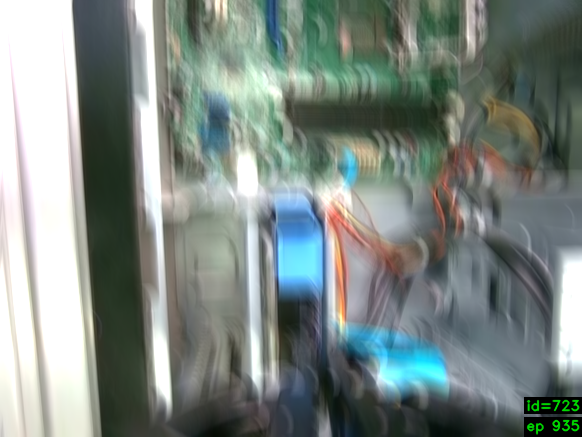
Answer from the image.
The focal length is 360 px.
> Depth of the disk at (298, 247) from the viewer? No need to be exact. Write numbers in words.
Seventeen centimetres.
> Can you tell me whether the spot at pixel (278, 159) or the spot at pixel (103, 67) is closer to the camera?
The spot at pixel (103, 67).
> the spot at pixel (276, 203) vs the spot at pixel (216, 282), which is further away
The spot at pixel (216, 282).
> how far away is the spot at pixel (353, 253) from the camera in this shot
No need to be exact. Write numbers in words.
Thirty-three centimetres.
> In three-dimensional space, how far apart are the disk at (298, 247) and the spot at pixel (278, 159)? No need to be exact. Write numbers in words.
Fifteen centimetres.
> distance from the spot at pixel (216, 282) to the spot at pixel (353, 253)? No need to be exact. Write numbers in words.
Thirteen centimetres.
